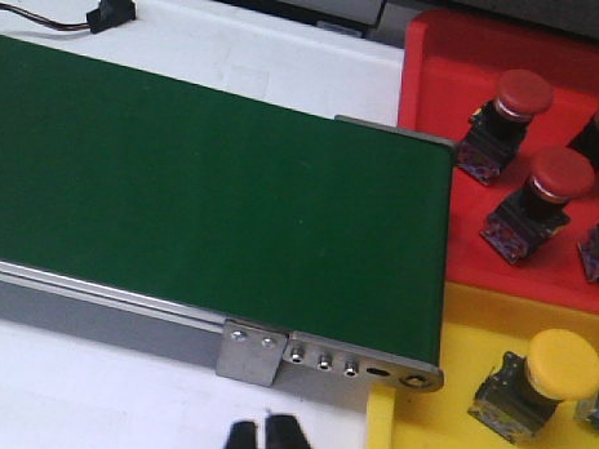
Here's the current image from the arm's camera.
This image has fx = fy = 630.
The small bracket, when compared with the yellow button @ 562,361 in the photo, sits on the left.
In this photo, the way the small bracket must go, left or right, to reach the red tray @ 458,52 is right.
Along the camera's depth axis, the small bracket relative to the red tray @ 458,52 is closer.
